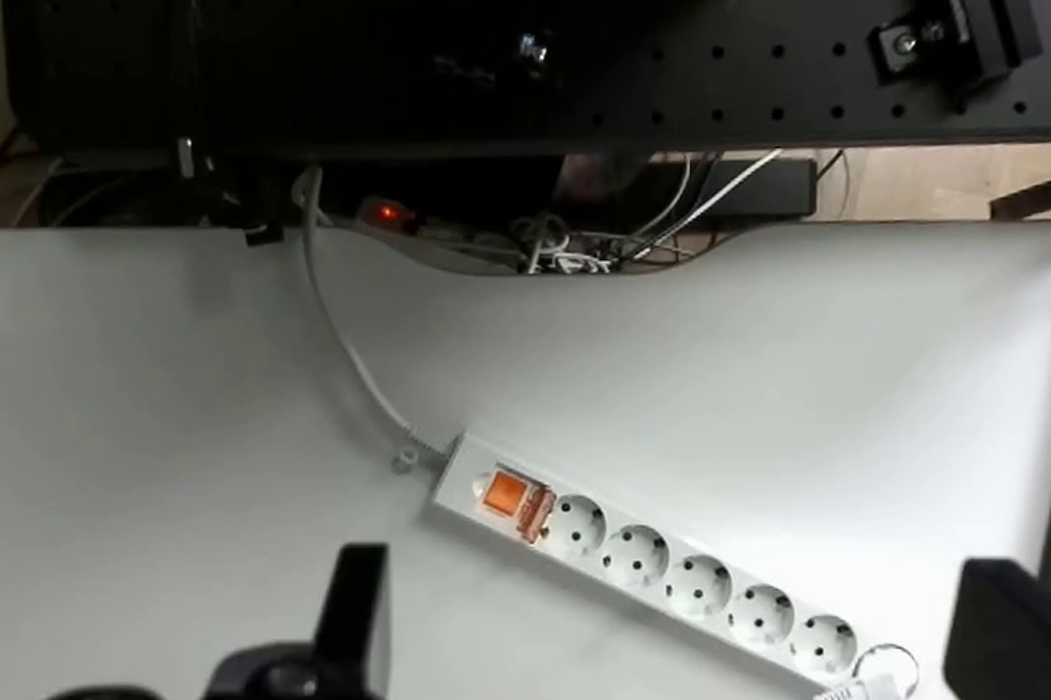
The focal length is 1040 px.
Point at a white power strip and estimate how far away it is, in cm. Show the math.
Pixel: (552, 515)
Opposite edges: (447, 466), (855, 661)
Apparent size = sqrt((855 - 447)**2 + (661 - 466)**2) = 452 px
Physical size ~ 28.5 cm
Distance from the camera = focal length * physical size / apparent size = 1040 * 28.5 / 452 = 65.6 cm
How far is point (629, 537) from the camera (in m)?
0.646
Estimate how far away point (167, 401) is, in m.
0.662
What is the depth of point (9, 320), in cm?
65.8
